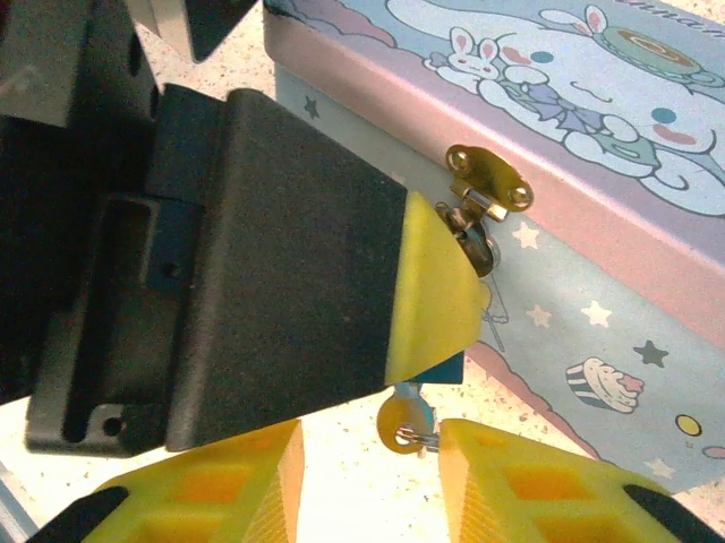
[request] What's the along-axis gap between the gripper tips and the key at (399, 425)? [centimeters] No need to be exact. Write numbers in words.
[reply] One centimetre
